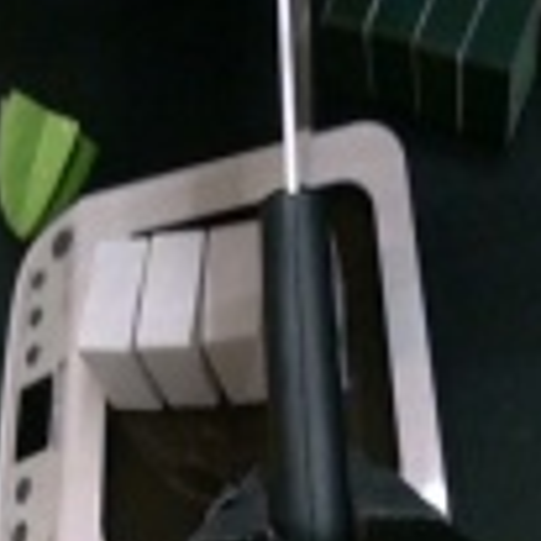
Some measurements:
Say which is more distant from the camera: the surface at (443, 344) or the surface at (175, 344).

The surface at (443, 344) is farther.

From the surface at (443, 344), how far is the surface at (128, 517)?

I get 137 mm.

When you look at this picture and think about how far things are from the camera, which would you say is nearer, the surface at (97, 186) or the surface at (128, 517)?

Looks like the surface at (128, 517).

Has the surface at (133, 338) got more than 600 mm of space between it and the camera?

No.

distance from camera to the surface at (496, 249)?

Roughly 352 mm.

